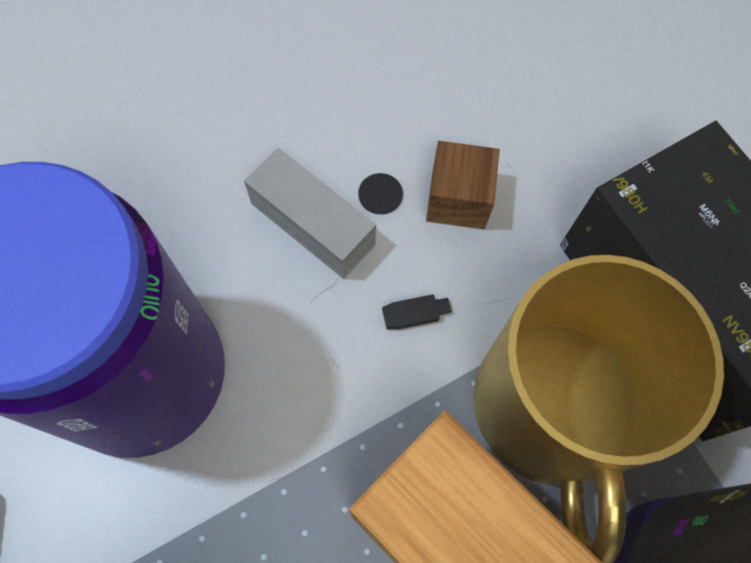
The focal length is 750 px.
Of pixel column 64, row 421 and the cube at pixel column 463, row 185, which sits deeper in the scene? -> The cube at pixel column 463, row 185.
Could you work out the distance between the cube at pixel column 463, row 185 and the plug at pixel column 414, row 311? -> 69 millimeters.
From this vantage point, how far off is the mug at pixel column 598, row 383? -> 372 millimeters.
